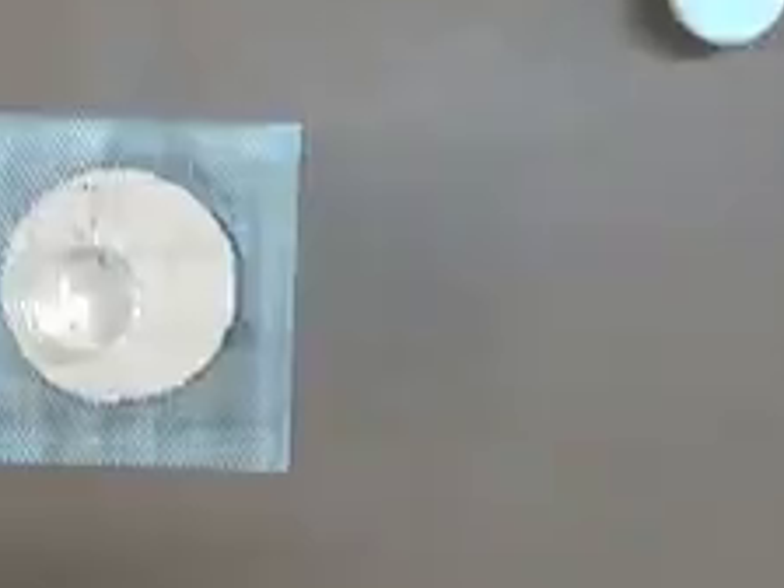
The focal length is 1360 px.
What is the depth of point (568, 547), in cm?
60.1
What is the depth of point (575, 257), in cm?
60.1
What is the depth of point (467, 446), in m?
0.603
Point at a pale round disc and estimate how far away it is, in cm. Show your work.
Location: (117, 260)
Edges: (1, 285), (236, 285)
Apparent span = 236 - 1 = 235 px
Actual span ≈ 8.3 cm
Distance from the camera = focal length * actual span / apparent span = 1360 * 8.3 / 235 = 48.0 cm
